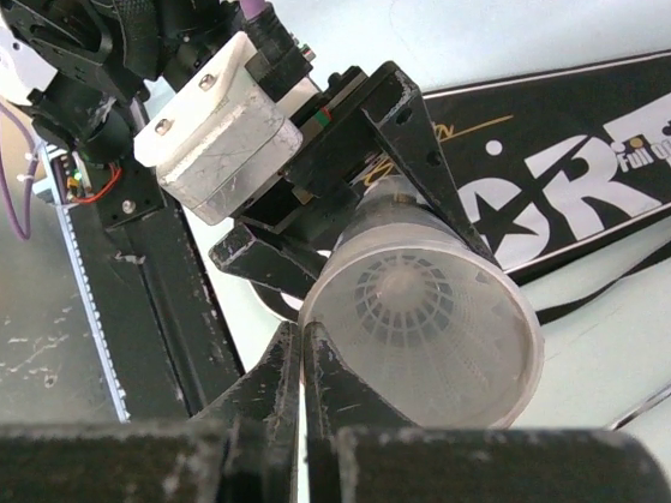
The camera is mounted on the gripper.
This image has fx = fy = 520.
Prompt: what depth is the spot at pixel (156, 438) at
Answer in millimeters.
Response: That's 32 millimeters.

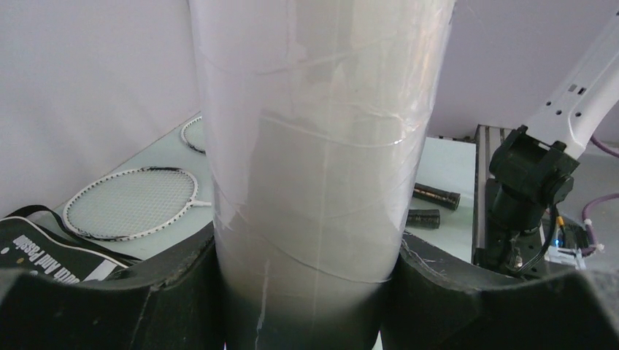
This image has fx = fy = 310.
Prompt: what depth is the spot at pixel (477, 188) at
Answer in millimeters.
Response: That's 556 millimeters.

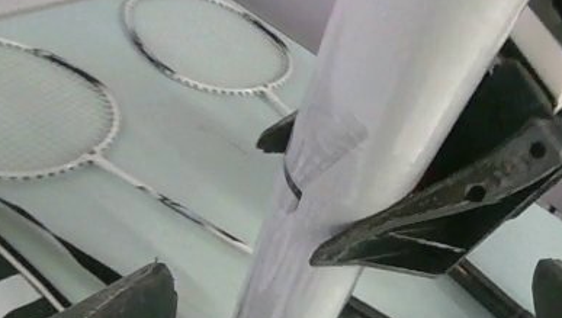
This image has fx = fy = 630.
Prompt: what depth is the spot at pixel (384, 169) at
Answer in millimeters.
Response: That's 258 millimeters.

